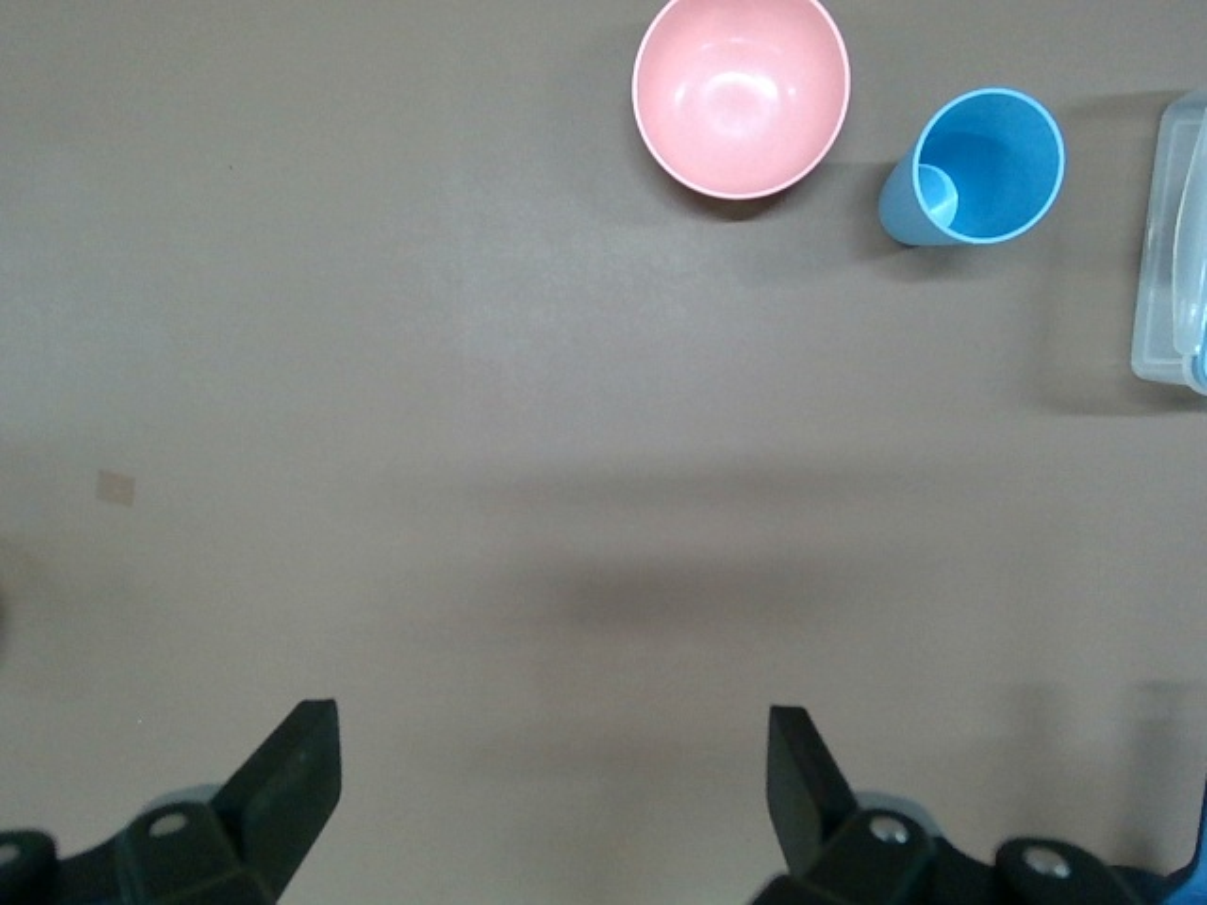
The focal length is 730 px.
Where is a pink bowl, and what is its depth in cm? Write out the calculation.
Pixel: (740, 80)
Opposite edges: (634, 99), (847, 99)
Apparent size = 847 − 634 = 213 px
True size ≈ 13.6 cm
Distance = focal length × true size ÷ apparent size = 730 × 13.6 ÷ 213 = 46.6 cm
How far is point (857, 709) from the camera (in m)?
0.56
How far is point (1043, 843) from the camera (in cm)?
9.8
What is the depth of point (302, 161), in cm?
52.3
